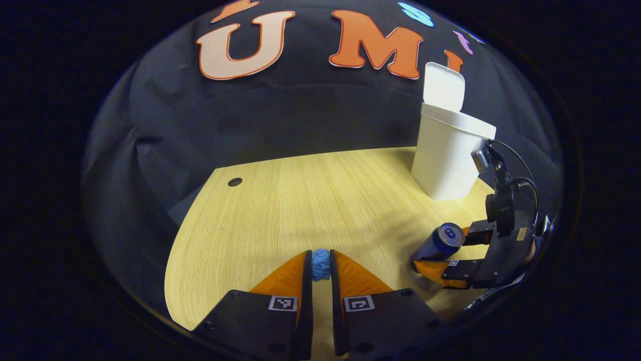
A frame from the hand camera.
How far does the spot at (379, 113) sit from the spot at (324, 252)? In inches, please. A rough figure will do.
17 in

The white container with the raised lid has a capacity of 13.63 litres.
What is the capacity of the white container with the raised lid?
The white container with the raised lid has a capacity of 13.63 litres.

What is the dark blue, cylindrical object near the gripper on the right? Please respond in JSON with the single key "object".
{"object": "can"}

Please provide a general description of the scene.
The photograph shows a wide-angle view of a light wooden table set against dark fabric bearing colourful letters. Two grippers are visible, one in the foreground and another at the right, along with several items on or above the table. The edges of the image are darkened by the round shape of the lens view.

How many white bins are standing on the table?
There is one white bin on the table.

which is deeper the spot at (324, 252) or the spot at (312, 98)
the spot at (312, 98)

